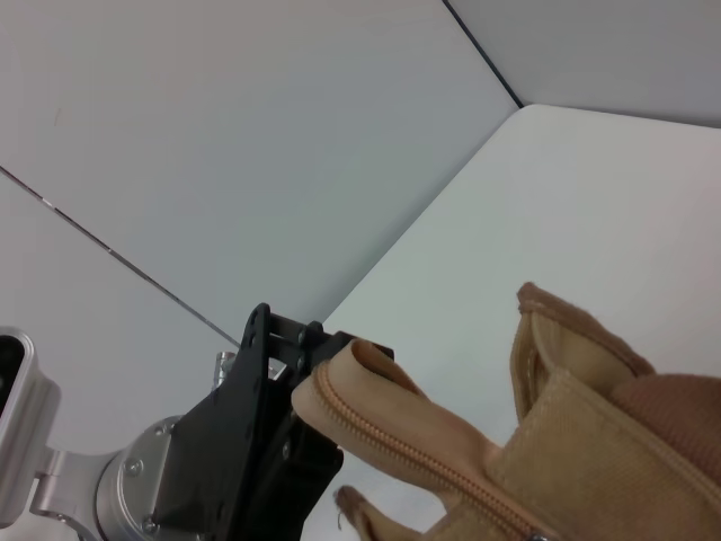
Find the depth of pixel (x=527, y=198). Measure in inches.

About 24.4 in.

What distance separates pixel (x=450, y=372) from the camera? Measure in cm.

About 55.0 cm.

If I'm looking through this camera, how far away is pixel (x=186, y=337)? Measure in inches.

About 28.2 in.

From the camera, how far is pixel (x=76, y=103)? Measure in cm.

About 60.0 cm.

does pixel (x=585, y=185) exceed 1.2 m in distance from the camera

No.

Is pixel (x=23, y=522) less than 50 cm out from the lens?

Yes.

